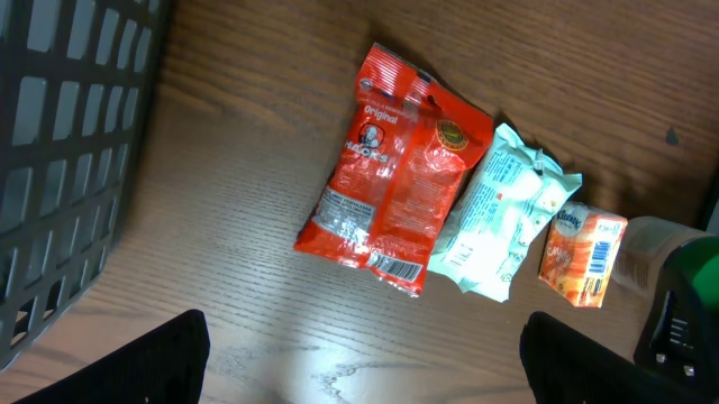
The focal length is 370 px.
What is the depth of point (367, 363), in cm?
33.5
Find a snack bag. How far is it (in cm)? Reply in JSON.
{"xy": [418, 140], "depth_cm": 25.9}
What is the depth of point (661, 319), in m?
0.25
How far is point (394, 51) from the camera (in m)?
0.28
